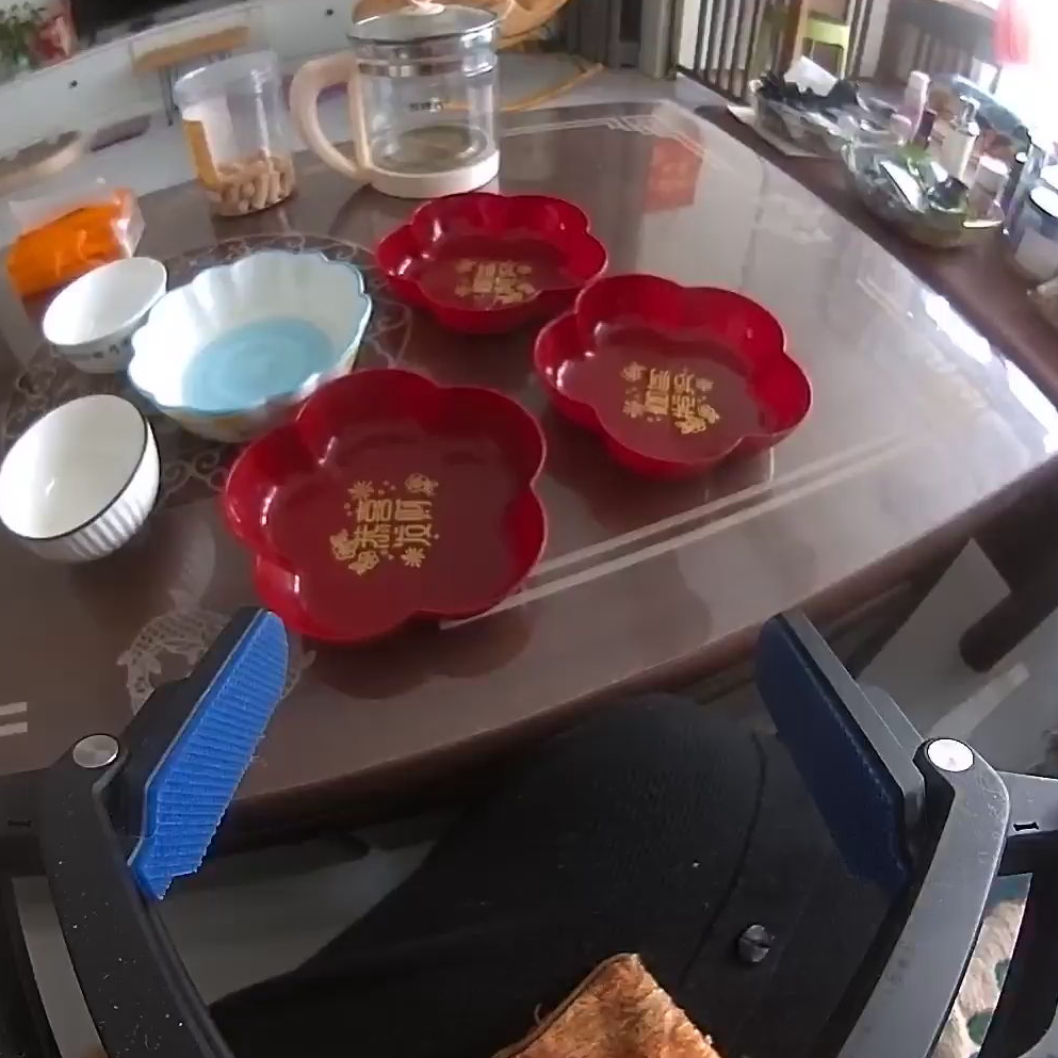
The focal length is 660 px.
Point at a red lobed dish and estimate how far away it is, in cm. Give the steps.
Pixel: (484, 261)
Opposite edges: (378, 262), (605, 262)
Size in the image = 605 - 378 = 227 px
Actual size ~ 18.4 cm
Depth = focal length * actual size / size in the image = 660 * 18.4 / 227 = 53.5 cm
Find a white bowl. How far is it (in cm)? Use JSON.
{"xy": [76, 487], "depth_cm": 35.6}
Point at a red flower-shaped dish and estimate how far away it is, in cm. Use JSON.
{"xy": [395, 502], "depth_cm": 38.2}
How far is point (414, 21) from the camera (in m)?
0.54
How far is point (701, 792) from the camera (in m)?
0.23
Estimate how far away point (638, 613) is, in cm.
34.1
